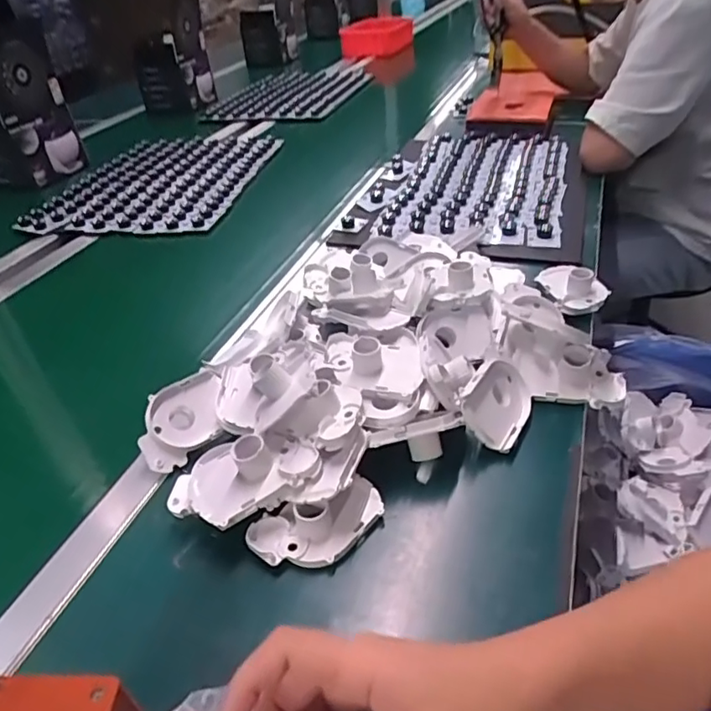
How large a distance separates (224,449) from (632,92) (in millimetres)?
771

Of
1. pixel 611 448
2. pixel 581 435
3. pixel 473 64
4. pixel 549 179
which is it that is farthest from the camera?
pixel 473 64

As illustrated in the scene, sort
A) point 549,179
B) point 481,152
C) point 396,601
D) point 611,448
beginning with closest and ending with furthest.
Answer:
point 396,601 < point 611,448 < point 549,179 < point 481,152

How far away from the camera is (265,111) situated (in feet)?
4.463

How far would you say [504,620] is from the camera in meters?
0.389

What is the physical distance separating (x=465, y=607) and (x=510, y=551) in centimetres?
6.0

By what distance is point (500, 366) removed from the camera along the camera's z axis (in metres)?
0.531

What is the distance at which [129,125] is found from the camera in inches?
56.26

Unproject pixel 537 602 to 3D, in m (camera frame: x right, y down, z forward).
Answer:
(0.126, 0.171, 0.394)

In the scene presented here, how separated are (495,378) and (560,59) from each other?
91.2 cm

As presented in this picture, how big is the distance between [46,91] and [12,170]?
16.4 centimetres

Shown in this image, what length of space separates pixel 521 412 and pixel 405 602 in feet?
0.685

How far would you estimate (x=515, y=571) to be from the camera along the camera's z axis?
41.6 cm

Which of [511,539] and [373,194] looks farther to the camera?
[373,194]

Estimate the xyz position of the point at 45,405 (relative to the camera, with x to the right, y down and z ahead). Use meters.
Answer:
(-0.520, 0.084, 0.955)

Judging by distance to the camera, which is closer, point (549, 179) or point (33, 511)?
point (549, 179)

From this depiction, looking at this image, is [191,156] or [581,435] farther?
[191,156]

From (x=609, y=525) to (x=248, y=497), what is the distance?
43.3 centimetres

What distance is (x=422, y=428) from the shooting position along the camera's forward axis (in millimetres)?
465

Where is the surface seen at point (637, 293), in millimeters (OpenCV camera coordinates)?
(555, -123, 1119)

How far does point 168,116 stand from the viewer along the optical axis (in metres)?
1.411

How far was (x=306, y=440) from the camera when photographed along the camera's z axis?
0.458 m

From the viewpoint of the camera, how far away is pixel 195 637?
40.5 centimetres
